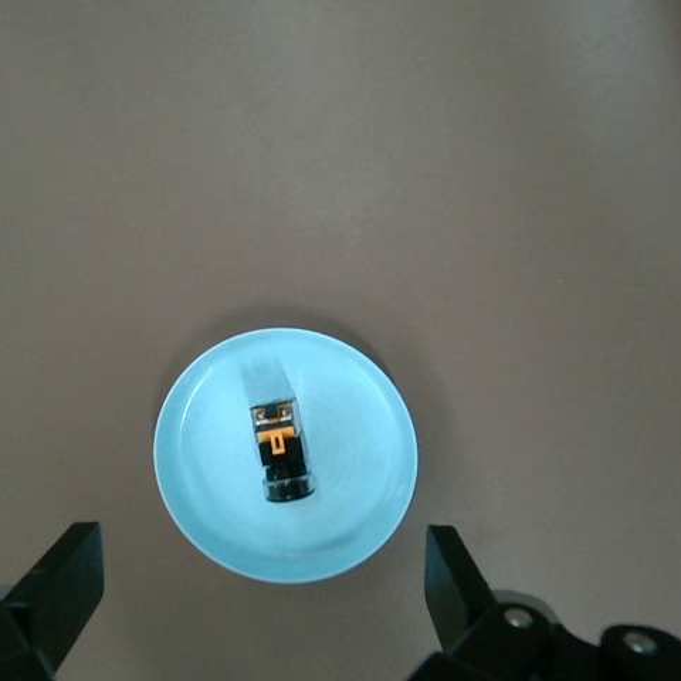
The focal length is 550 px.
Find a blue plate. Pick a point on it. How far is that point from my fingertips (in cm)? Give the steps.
Where the fingertips would meet: at (263, 554), depth ≈ 16.4 cm
Blue plate: at (314, 538), depth ≈ 40.3 cm
Ahead = object depth - fingertip depth = 40.3 - 16.4 = 23.9 cm
Right of the fingertips ≈ 2.2 cm
Down from the fingertips ≈ 7.9 cm
Distance = √(ahead² + right² + down²) = √(23.9² + 2.2² + 7.9²) = 25.3 cm
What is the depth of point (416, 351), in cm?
39.1
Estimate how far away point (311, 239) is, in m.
0.387
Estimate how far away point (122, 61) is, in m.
0.381
